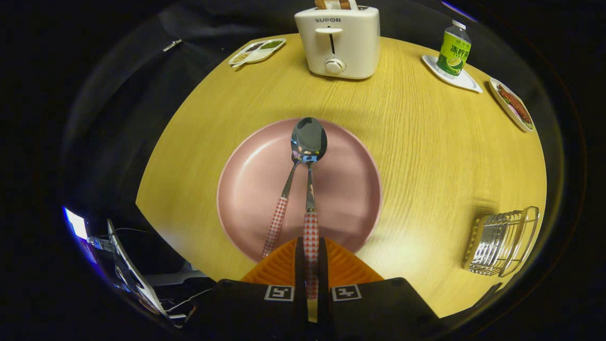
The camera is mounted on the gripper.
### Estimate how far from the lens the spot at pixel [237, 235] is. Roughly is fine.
192 mm.

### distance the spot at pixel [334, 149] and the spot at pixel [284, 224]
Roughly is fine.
122 mm.

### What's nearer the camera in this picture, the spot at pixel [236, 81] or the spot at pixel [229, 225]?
The spot at pixel [229, 225].

